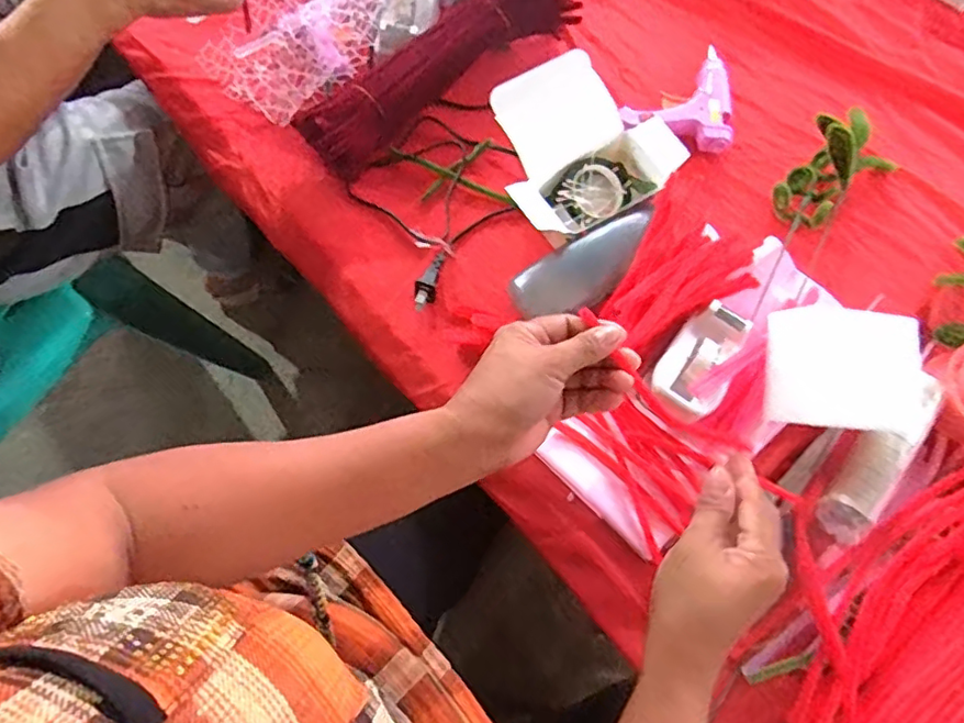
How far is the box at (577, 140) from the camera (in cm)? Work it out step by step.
Opposite edges: (512, 200), (663, 120)
Actual size ≈ 15.1 cm
Size in pixels = √((663 - 512)² + (200 - 120)²) = 171 px
Focal length ≈ 620 px
Depth = focal length · actual size / size in pixels = 620 · 15.1 / 171 = 54.7 cm
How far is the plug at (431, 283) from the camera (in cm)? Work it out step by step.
Opposite edges: (437, 251), (421, 308)
Actual size ≈ 5.1 cm
Size in pixels = √((437 - 421)² + (308 - 251)²) = 59 px
Depth = focal length · actual size / size in pixels = 620 · 5.1 / 59 = 53.6 cm
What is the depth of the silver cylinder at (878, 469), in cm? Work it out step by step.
Opposite edges: (929, 375), (833, 540)
Actual size ≈ 15.0 cm
Size in pixels = √((929 - 833)² + (540 - 375)²) = 191 px
Depth = focal length · actual size / size in pixels = 620 · 15.0 / 191 = 48.7 cm
